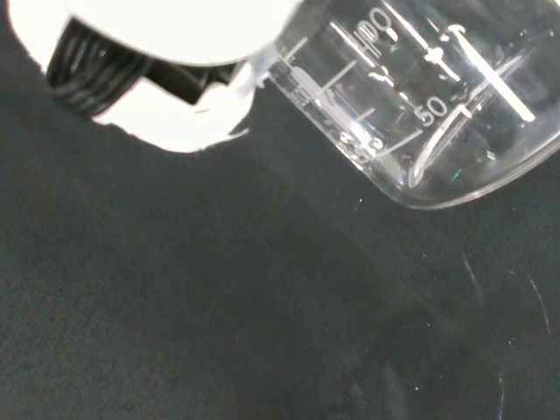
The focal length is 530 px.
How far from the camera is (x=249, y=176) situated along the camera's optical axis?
0.820 feet

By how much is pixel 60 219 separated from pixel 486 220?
20.1 centimetres

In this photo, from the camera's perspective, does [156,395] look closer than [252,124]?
Yes

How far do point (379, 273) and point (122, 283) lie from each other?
0.386ft

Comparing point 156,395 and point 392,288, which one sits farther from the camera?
point 392,288

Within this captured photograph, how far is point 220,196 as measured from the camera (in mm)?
246

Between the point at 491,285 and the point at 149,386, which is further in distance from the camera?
the point at 491,285

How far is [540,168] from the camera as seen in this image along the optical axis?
276 mm

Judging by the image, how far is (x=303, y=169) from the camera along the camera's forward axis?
255 mm

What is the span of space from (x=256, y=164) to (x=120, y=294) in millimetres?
85

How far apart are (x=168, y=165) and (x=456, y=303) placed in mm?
152

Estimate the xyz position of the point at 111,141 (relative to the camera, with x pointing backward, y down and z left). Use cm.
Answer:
(-24.1, -3.1, 7.7)

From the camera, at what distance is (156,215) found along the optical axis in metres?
0.241

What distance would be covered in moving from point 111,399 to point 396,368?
0.420ft

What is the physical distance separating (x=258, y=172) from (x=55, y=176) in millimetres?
89

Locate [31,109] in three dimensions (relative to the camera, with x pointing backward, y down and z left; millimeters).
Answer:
(-237, -44, 110)

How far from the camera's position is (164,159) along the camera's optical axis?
0.800 ft

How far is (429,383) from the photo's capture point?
0.831ft

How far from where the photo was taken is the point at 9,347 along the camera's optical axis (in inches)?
8.82

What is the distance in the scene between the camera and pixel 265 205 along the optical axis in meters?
0.250

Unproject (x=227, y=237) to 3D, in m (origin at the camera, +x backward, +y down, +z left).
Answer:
(-0.245, 0.012, 0.025)
